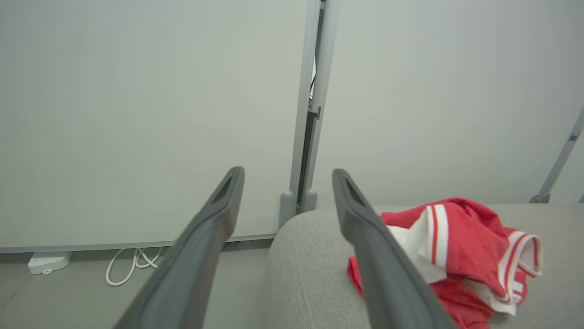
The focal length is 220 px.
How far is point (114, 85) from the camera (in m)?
0.48
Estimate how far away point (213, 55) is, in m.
0.51
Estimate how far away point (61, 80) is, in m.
0.46
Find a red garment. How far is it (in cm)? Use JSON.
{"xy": [487, 254], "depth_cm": 18.9}
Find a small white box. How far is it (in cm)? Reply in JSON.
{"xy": [47, 262], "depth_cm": 60.3}
